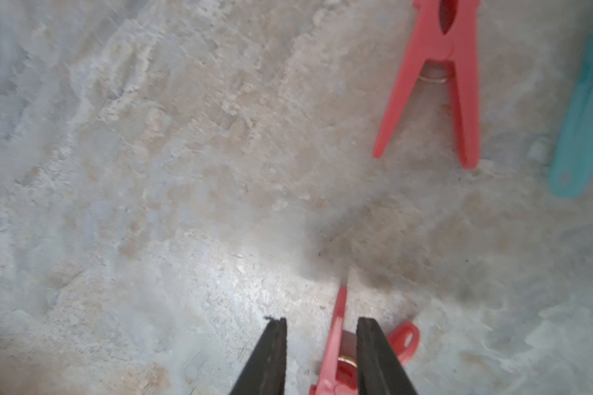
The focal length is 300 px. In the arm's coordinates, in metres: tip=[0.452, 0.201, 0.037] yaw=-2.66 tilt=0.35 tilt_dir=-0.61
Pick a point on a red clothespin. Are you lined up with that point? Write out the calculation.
Red clothespin: pixel (334, 363)
Going straight down, the gripper lands at: (328, 307)
Gap right in the picture ≈ 0.003 m
Gap up in the picture ≈ -0.016 m
Picture right, in the arm's axes = (cos(yaw), sin(yaw)) = (cos(-2.66), sin(-2.66)) = (-0.886, -0.463)
Picture up, in the arm's axes = (-sin(yaw), cos(yaw)) = (0.463, -0.886)
Move = gap right * picture right + gap up * picture up = 0.003 * (-0.886, -0.463) + (-0.016) * (0.463, -0.886) = (-0.010, 0.013) m
Target = tip + move = (0.452, 0.201) + (-0.010, 0.013) = (0.442, 0.214) m
Distance to move = sqrt((-0.010)^2 + 0.013^2) = 0.016 m
Lined up (within 0.02 m)? 0.016 < 0.02, so yes
